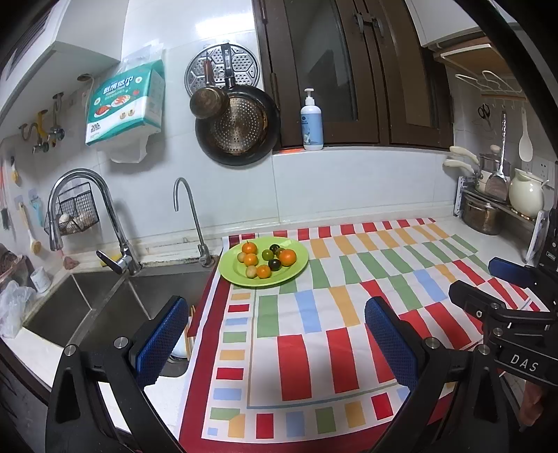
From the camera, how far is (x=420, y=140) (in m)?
0.606

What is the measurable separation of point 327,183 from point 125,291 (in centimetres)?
68.9

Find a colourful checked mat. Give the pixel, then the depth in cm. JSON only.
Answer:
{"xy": [314, 335], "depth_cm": 31.7}

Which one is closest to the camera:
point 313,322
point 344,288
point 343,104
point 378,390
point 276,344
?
point 378,390

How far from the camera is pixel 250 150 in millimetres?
518

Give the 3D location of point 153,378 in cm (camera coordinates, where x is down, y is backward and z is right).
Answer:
(5.9, -6.4, -5.2)

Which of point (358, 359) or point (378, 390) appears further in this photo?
point (358, 359)

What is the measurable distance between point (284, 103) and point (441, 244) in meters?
0.625

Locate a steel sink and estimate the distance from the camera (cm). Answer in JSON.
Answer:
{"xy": [105, 310], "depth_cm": 43.2}

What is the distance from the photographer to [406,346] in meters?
0.064

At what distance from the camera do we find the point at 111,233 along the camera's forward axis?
627mm

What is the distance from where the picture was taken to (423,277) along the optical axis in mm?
389

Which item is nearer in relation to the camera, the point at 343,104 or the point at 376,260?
the point at 376,260

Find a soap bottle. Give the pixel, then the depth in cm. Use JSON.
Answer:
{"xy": [311, 122], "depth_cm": 52.9}

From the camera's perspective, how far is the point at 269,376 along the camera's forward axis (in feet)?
0.841

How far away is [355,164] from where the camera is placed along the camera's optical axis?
583 millimetres

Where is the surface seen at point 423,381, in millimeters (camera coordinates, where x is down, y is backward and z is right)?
(47, -45, 48)

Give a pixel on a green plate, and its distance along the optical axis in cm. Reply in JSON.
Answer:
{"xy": [296, 268], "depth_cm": 46.6}

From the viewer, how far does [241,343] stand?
1.040 ft

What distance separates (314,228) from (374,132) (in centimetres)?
38.7

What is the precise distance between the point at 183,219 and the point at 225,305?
13.81 inches
